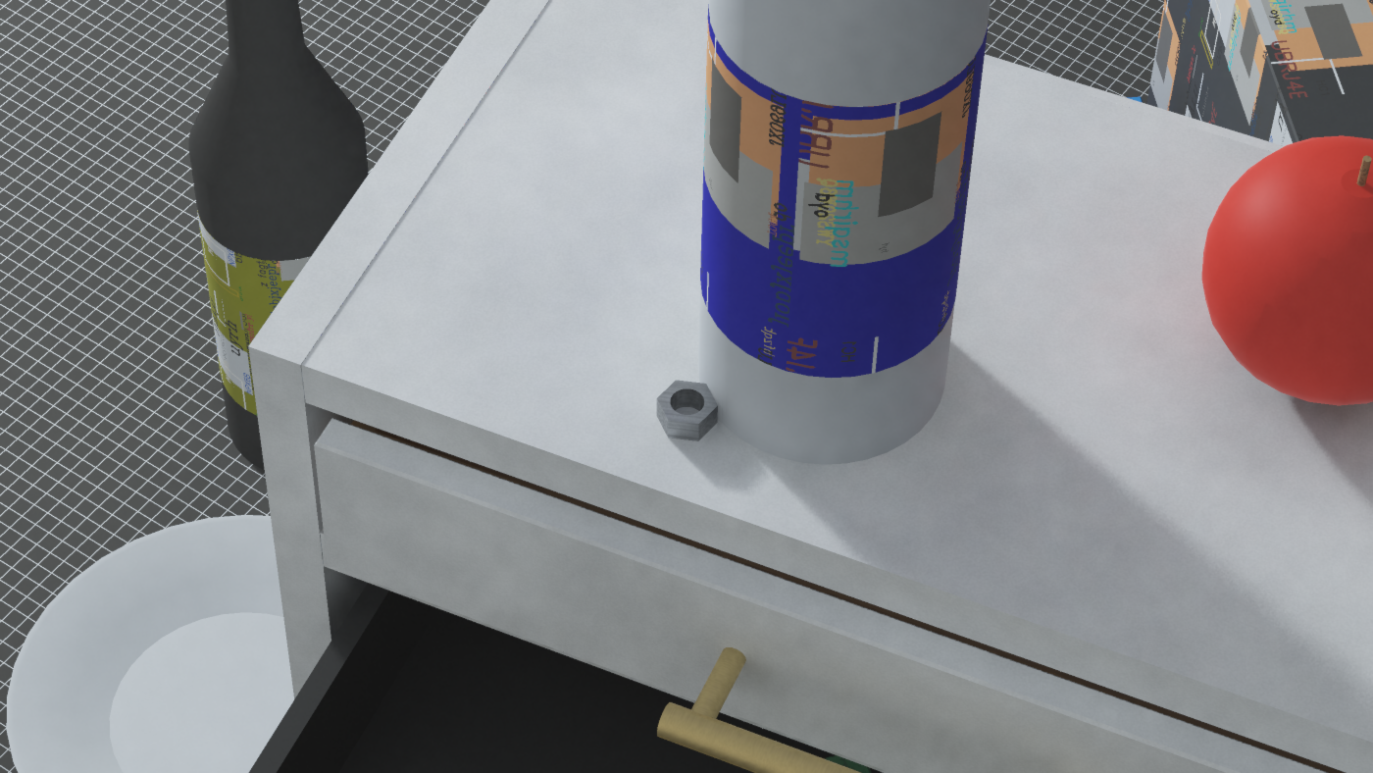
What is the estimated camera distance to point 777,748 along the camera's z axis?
968mm

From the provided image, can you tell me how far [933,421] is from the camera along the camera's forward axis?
0.991 m

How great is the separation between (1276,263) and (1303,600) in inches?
3.86

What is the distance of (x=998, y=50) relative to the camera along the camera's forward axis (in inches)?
67.90

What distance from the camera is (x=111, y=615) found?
1462mm

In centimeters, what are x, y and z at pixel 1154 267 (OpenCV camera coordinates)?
(14.8, -3.8, 103.4)

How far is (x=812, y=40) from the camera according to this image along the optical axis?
33.45 inches

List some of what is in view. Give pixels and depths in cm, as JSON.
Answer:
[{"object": "nut", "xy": [686, 398], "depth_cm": 99.0}]

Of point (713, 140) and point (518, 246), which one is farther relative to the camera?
point (518, 246)

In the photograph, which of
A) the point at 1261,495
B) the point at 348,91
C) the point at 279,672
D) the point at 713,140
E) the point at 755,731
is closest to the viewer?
the point at 713,140

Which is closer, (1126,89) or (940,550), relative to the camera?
(940,550)

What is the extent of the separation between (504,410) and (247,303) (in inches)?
18.66

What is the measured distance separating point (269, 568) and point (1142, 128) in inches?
21.84

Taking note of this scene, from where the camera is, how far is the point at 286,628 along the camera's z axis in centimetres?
111.6

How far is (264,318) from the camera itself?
4.745ft

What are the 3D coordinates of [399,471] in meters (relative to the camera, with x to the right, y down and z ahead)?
(-0.088, 0.026, 1.001)

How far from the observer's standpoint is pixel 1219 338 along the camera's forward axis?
101.5cm
